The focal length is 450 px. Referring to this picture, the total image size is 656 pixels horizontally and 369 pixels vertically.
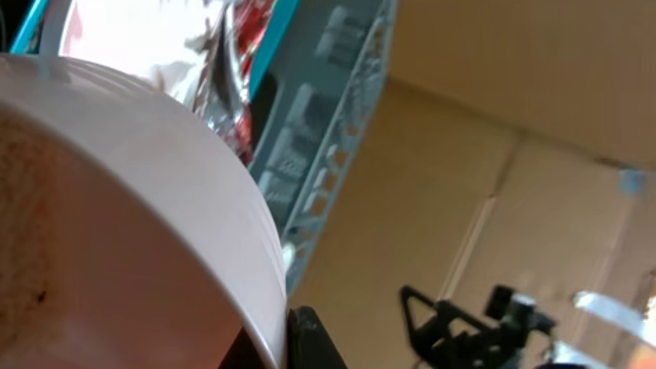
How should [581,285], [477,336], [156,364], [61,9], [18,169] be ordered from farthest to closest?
[581,285] > [477,336] > [61,9] > [156,364] > [18,169]

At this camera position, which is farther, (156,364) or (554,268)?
(554,268)

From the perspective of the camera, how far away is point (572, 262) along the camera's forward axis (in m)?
1.188

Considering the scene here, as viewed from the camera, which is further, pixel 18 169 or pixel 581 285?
pixel 581 285

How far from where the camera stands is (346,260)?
1.195m

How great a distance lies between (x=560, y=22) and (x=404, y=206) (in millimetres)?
597

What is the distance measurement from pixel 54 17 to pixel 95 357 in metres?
0.134

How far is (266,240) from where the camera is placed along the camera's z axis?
9.5 centimetres

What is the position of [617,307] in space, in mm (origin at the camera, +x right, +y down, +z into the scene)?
(702, 298, 1174)

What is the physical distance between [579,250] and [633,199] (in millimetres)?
182

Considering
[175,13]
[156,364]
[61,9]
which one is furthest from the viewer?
[175,13]

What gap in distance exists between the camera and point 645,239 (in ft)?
3.865

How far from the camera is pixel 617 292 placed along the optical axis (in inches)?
46.33

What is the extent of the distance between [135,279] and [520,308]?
475 mm

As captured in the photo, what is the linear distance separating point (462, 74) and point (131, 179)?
1070mm

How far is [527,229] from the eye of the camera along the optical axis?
120.0cm

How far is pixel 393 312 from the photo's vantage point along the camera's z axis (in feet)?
3.907

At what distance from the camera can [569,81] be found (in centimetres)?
89.7

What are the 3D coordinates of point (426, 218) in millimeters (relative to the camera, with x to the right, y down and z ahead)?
(253, 87, 1208)

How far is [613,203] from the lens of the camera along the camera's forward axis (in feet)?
3.904

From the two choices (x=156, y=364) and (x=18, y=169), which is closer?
(x=18, y=169)

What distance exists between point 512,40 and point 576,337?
0.770 meters

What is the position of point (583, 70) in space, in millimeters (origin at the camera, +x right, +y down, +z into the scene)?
(455, -206, 840)
